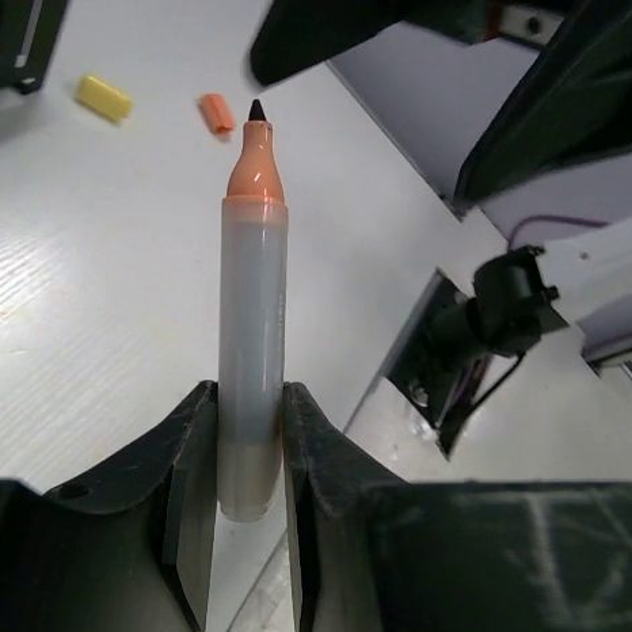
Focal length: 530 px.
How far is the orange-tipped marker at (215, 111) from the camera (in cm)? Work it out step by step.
True size ≈ 4.5 cm
Endpoints: (206, 94), (226, 133)
Size in pixels = √((226 − 206)² + (133 − 94)²) = 44 px
Depth = focal length × true size ÷ size in pixels = 530 × 4.5 ÷ 44 = 54.2 cm
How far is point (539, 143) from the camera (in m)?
0.14
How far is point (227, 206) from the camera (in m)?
0.13
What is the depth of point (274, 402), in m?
0.13
